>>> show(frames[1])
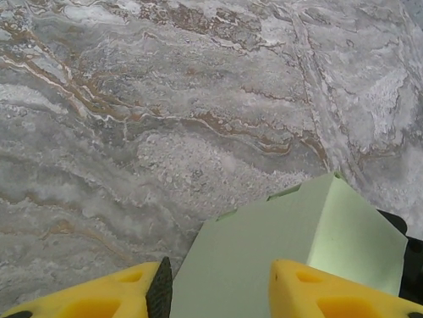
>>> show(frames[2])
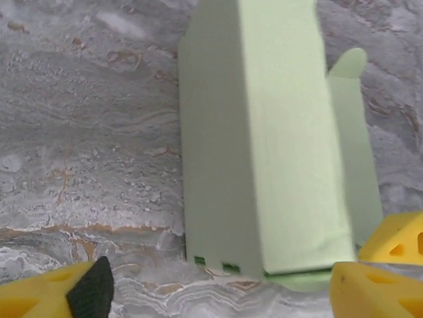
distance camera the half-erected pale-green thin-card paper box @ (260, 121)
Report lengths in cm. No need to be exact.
13cm

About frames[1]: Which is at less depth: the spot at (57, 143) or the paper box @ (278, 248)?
The paper box @ (278, 248)

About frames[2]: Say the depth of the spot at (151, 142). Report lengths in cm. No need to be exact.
22cm

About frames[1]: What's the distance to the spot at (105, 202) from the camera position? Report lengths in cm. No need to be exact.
18cm

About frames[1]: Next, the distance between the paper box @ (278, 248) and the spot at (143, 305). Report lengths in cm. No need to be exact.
8cm

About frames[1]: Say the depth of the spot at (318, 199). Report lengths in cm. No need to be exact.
13cm

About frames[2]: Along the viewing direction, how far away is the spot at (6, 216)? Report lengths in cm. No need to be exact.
18cm

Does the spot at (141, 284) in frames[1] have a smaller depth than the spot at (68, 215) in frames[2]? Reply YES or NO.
YES

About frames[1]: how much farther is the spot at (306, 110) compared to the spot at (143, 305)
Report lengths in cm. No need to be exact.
23cm

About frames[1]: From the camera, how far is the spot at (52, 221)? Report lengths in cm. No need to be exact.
16cm

